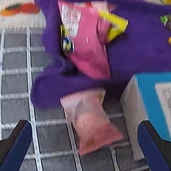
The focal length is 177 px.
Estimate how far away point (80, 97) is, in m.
0.198
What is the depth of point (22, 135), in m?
0.095
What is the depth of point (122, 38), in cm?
30.6
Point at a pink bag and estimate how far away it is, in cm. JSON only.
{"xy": [85, 41], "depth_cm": 21.0}
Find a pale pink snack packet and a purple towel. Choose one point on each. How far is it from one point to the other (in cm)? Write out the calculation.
Pale pink snack packet: at (91, 118), depth ≈ 18.7 cm
Purple towel: at (145, 50), depth ≈ 30.0 cm
Difference in the image plane ≈ 13.8 cm
Depth difference = 30.0 - 18.7 = 11.3 cm
Straight-line distance = √(difference in the image plane² + depth difference²) = √(13.8² + 11.3²) = 17.8 cm
